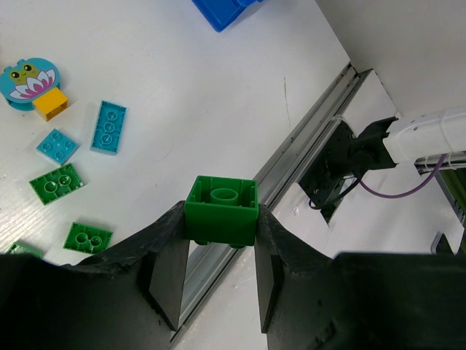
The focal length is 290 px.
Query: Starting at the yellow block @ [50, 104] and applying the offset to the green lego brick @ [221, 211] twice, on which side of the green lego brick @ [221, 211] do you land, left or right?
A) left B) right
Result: B) right
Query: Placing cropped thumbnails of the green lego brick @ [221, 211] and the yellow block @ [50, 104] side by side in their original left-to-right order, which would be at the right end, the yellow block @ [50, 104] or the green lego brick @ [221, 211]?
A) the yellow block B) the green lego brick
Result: B) the green lego brick
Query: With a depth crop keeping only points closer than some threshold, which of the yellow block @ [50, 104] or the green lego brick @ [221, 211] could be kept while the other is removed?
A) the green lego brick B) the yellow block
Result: A) the green lego brick
